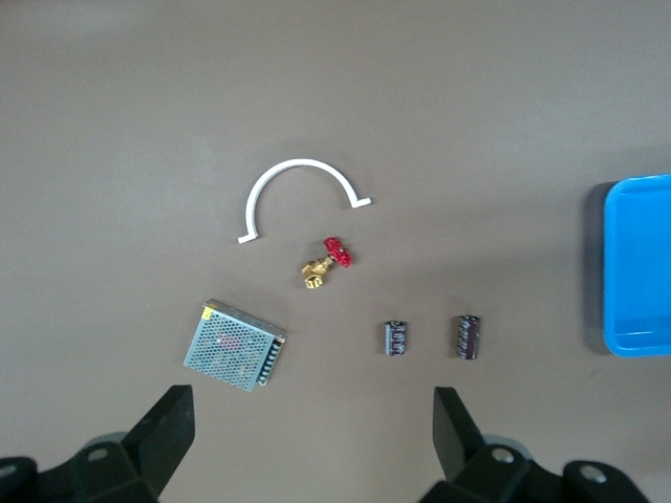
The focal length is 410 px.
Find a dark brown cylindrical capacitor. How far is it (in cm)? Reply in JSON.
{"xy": [469, 324], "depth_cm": 59.7}
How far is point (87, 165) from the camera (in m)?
0.601
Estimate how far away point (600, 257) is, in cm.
60.9
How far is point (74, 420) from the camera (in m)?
0.662
